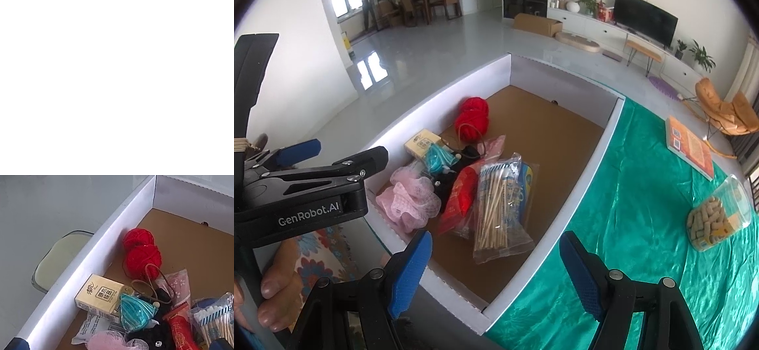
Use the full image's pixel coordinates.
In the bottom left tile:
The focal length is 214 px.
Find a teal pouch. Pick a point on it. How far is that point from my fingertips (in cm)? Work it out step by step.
Where the fingertips would meet: at (117, 334), depth ≈ 13.1 cm
Teal pouch: at (134, 314), depth ≈ 29.1 cm
Ahead = object depth - fingertip depth = 29.1 - 13.1 = 16.0 cm
Right of the fingertips ≈ 2.3 cm
Down from the fingertips ≈ 1.5 cm
Straight-line distance = √(ahead² + right² + down²) = √(16.0² + 2.3² + 1.5²) = 16.2 cm
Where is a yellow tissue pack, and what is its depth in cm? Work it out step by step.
Position in the image: (101, 298)
Opposite edges: (95, 313), (110, 279)
Apparent span = √((110 - 95)² + (313 - 279)²) = 37 px
True span ≈ 6.1 cm
Distance from the camera = focal length × true span / apparent span = 214 × 6.1 / 37 = 35.3 cm
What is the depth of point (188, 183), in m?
0.445
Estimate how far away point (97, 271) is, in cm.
37.8
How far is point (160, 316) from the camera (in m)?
0.321
